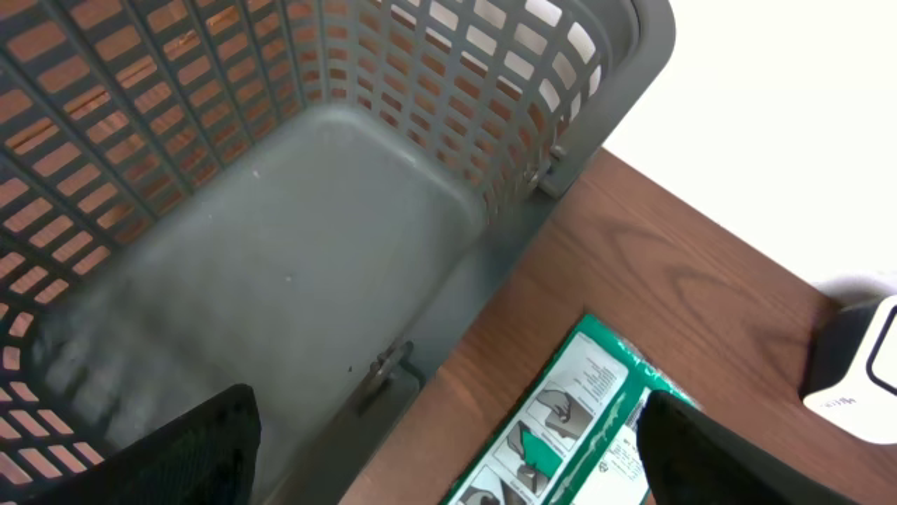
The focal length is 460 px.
Approach-axis distance from fingertips to the grey basket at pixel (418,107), please. Report lengths in mm. A rough figure will do. Write numbers in words.
Answer: Three hundred eighty-seven millimetres
Is the gripper lined up with the grey basket to within 20 millimetres? (Y/N)
Answer: N
